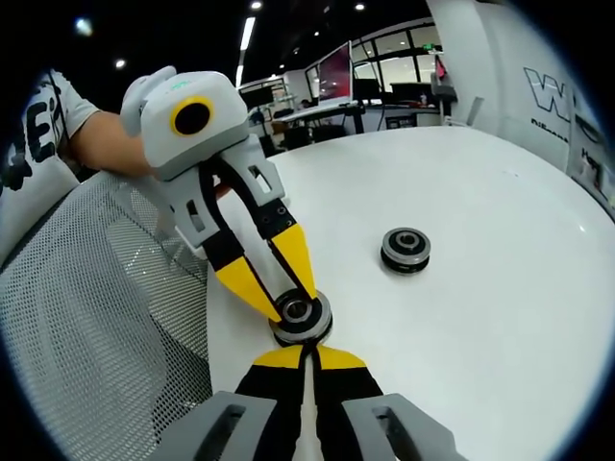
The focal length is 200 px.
[request] Where along the depth axis is the surface at (419, 123), counting from the camera?
[A] 34.0 centimeters [B] 15.7 centimeters [C] 160.6 centimeters [D] 73.9 centimeters
[reply] C
[request] Where along the depth axis is the surface at (440, 348), counting from the camera?
[A] 47.3 centimeters [B] 4.6 centimeters [C] 21.7 centimeters [D] 10.0 centimeters
[reply] D
[request] Where along the depth axis is the surface at (409, 346), counting from the camera?
[A] 5.3 centimeters [B] 10.8 centimeters [C] 7.5 centimeters
[reply] B
[request] Where along the depth axis is the surface at (456, 263), counting from the camera?
[A] 14.5 centimeters [B] 3.3 centimeters [C] 8.9 centimeters [D] 5.4 centimeters
[reply] A
